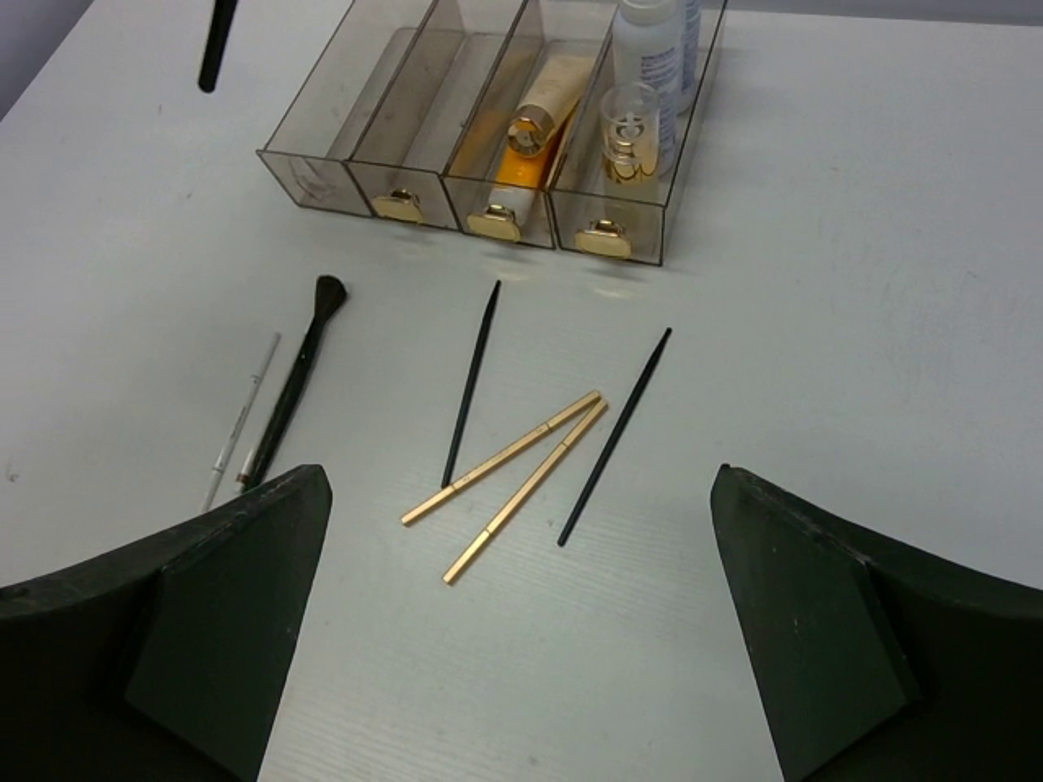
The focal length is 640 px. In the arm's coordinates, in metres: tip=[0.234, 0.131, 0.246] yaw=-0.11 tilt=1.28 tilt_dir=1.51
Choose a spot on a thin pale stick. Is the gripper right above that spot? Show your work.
Thin pale stick: at (237, 430)
Going straight down, the gripper lands at: (594, 598)
Offset right in the picture ≈ -0.253 m
Offset up in the picture ≈ 0.121 m
Picture right, in the arm's axes = (cos(yaw), sin(yaw)) = (cos(-0.11), sin(-0.11)) = (0.994, -0.110)
Picture up, in the arm's axes = (-sin(yaw), cos(yaw)) = (0.110, 0.994)
Move = offset right × picture right + offset up × picture up = -0.253 × (0.994, -0.110) + 0.121 × (0.110, 0.994) = (-0.238, 0.148) m
New position = tip + move = (0.234, 0.131) + (-0.238, 0.148) = (-0.004, 0.279) m
Length of the move = √((-0.238)² + 0.148²) = 0.280 m
Lined up (within 0.02 m)? 0.280 ≥ 0.02, so no
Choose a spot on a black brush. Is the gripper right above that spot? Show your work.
Black brush: at (295, 383)
Going straight down, the gripper lands at: (594, 598)
Offset right in the picture ≈ -0.208 m
Offset up in the picture ≈ 0.152 m
Picture right, in the arm's axes = (cos(yaw), sin(yaw)) = (cos(-0.11), sin(-0.11)) = (0.994, -0.110)
Picture up, in the arm's axes = (-sin(yaw), cos(yaw)) = (0.110, 0.994)
Move = offset right × picture right + offset up × picture up = -0.208 × (0.994, -0.110) + 0.152 × (0.110, 0.994) = (-0.190, 0.174) m
New position = tip + move = (0.234, 0.131) + (-0.190, 0.174) = (0.044, 0.305) m
Length of the move = √((-0.190)² + 0.174²) = 0.258 m
Lined up (within 0.02 m)? 0.258 ≥ 0.02, so no
